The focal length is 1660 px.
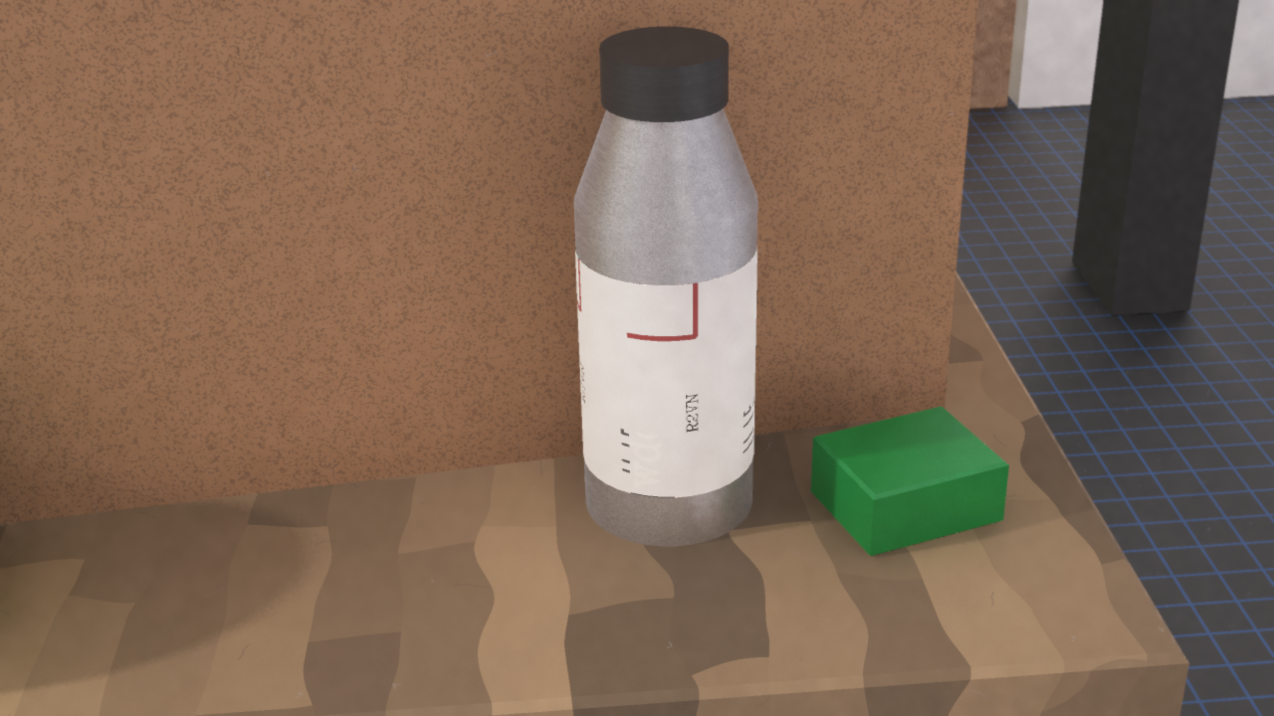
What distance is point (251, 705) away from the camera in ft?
1.229

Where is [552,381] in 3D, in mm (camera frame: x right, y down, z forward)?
(-23, 6, 452)

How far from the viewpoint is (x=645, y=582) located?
41.2 centimetres

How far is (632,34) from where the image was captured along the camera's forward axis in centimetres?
39.3

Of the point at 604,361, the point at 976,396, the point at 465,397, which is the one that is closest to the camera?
the point at 604,361

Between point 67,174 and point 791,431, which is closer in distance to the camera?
point 67,174

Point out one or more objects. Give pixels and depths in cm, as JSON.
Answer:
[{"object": "block", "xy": [908, 479], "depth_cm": 41.6}]

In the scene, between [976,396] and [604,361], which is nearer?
[604,361]

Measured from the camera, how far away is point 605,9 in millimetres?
405

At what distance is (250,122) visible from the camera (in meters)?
0.402

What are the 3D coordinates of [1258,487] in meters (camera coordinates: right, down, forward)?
(0.798, 0.167, 2.133)

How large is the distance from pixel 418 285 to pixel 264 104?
2.43 inches

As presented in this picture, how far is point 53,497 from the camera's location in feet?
1.442

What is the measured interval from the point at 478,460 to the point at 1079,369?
6.789ft

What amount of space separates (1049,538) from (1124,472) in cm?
182.6

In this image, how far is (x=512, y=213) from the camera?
0.426 metres

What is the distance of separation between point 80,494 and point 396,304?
3.90 inches

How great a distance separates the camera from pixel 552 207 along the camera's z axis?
427 millimetres
